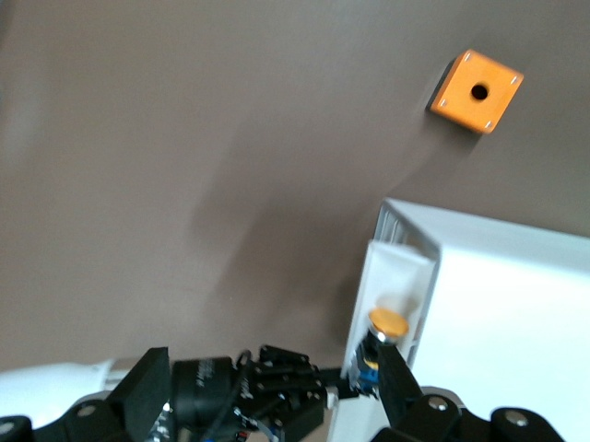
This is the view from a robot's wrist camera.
Find the depth of the button at (387, 324). 33.6 cm
Of the two, point (559, 369) and point (23, 259), which is closest to the camera? point (559, 369)
depth of point (477, 61) 42.3 cm
Tell me how far into the scene point (125, 50) sits, measured from the camera. 51.2 cm
Work out how far point (218, 354) is from the camera's viewpoint. 62.3 cm
